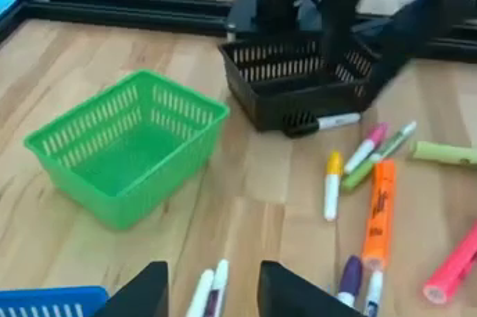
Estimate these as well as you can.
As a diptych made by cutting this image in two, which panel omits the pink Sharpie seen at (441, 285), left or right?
left
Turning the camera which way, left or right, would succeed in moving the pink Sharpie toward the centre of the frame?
right
